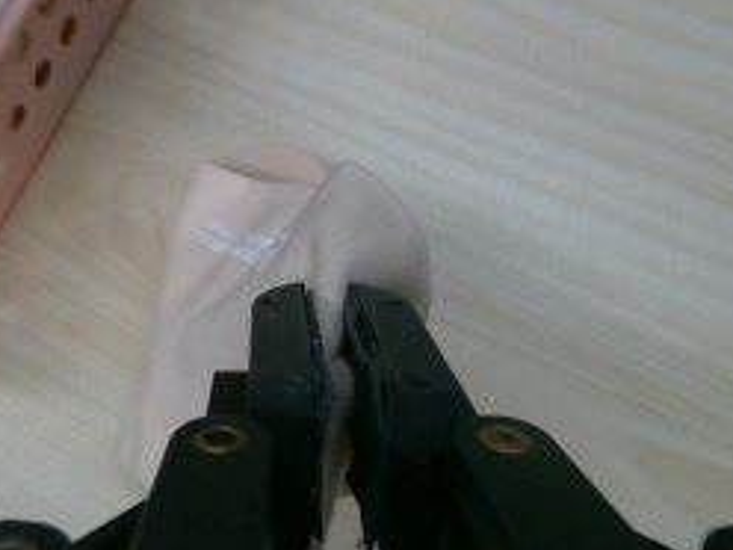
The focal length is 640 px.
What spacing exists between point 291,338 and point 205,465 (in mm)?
28

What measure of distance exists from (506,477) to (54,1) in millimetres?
167

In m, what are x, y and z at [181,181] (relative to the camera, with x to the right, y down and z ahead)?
(-0.057, -0.029, 0.194)

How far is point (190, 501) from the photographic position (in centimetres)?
6.0

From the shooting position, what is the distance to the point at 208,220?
182 mm

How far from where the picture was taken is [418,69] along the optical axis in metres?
0.204

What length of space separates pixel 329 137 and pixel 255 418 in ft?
0.442

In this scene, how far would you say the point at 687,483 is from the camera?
0.609ft

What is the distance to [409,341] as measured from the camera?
0.300 ft

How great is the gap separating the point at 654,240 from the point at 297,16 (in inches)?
4.99

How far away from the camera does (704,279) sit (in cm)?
19.6

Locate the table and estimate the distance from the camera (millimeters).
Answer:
[604,137], 202 millimeters

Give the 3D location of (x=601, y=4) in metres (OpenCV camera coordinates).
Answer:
(0.070, -0.082, 0.210)

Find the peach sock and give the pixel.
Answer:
[297, 249]

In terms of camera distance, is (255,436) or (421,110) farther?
(421,110)

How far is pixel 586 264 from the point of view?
0.195m

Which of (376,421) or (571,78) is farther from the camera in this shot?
(571,78)

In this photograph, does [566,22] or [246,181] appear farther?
[566,22]

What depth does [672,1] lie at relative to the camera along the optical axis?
0.692ft
